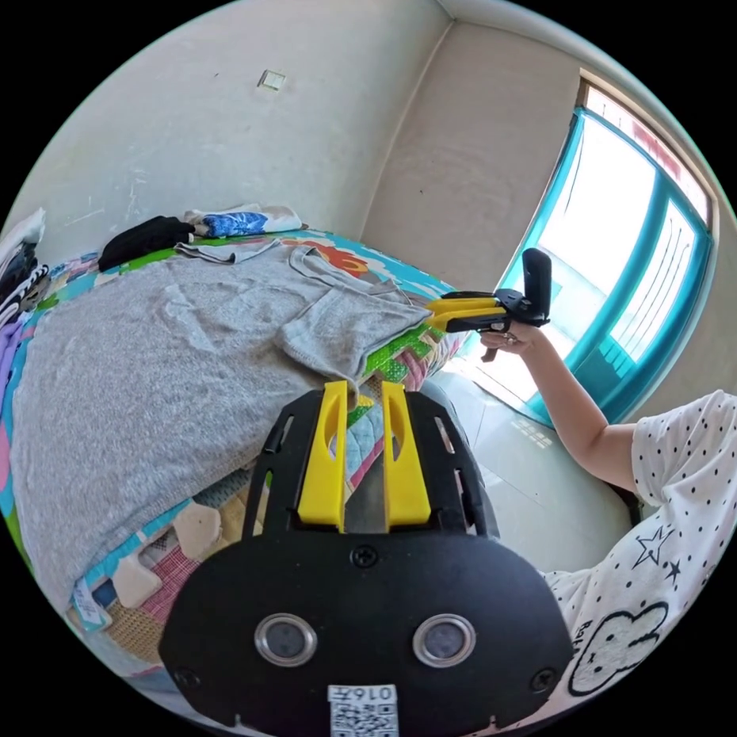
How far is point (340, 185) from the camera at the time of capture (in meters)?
1.20

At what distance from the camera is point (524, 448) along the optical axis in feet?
4.14

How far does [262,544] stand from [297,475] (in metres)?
0.03

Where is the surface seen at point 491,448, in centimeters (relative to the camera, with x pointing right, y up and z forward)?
(77.1, -49.1, 121.2)

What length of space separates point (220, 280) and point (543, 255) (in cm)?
49.0

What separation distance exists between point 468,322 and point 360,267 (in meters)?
0.39

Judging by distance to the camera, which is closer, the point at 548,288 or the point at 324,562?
the point at 324,562

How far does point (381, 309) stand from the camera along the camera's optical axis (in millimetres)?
362

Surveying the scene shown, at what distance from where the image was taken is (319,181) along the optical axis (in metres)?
1.06

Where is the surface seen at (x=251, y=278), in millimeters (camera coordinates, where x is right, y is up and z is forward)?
(-212, 165, 357)

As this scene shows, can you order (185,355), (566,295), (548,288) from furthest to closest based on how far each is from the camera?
(566,295), (548,288), (185,355)

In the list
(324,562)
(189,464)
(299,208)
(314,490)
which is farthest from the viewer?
(299,208)

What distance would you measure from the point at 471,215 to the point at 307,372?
1.65 meters

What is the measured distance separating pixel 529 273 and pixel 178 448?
0.41m

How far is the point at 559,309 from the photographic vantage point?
1.35 meters

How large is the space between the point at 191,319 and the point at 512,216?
5.694 feet

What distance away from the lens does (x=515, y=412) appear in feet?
5.10

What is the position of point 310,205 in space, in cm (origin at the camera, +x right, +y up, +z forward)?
(-35.7, 99.4, 113.5)

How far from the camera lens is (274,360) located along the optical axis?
0.23 m

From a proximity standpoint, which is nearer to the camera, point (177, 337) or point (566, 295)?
point (177, 337)

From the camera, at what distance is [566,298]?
1.29 m

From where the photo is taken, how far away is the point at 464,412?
141.4 centimetres

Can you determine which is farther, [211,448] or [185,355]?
[185,355]
